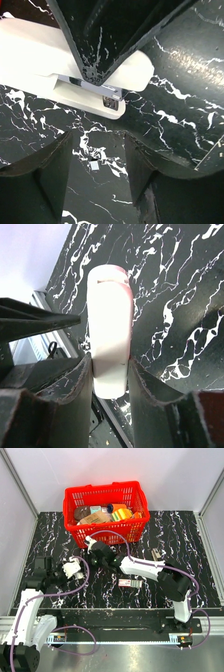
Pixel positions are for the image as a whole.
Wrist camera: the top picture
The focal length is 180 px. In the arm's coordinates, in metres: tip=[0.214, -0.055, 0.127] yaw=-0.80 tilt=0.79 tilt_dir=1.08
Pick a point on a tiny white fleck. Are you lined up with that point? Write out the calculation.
Tiny white fleck: pixel (94, 165)
Spot straight below the gripper: (123, 117)
Error right in the picture ≈ -0.042 m
Error up in the picture ≈ -0.078 m
Picture right, in the arm's axes = (cos(yaw), sin(yaw)) = (cos(-0.80), sin(-0.80)) = (0.697, -0.717)
Picture up, in the arm's axes = (-sin(yaw), cos(yaw)) = (0.717, 0.697)
Move = error right · picture right + error up · picture up = -0.042 · (0.697, -0.717) + (-0.078) · (0.717, 0.697) = (-0.085, -0.024) m
New position = tip + move = (0.214, -0.055) + (-0.085, -0.024) = (0.129, -0.079) m
Distance to move = √((-0.085)² + (-0.024)²) = 0.088 m
Lined up (within 0.02 m)? 0.088 ≥ 0.02, so no
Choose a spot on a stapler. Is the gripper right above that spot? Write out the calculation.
Stapler: pixel (43, 56)
Spot straight below the gripper: (123, 117)
Error right in the picture ≈ -0.020 m
Error up in the picture ≈ 0.057 m
Picture right, in the arm's axes = (cos(yaw), sin(yaw)) = (cos(-0.80), sin(-0.80)) = (0.697, -0.717)
Picture up, in the arm's axes = (-sin(yaw), cos(yaw)) = (0.717, 0.697)
Move = error right · picture right + error up · picture up = -0.020 · (0.697, -0.717) + 0.057 · (0.717, 0.697) = (0.027, 0.054) m
New position = tip + move = (0.214, -0.055) + (0.027, 0.054) = (0.241, -0.001) m
Distance to move = √(0.027² + 0.054²) = 0.060 m
Lined up (within 0.02 m)? 0.060 ≥ 0.02, so no
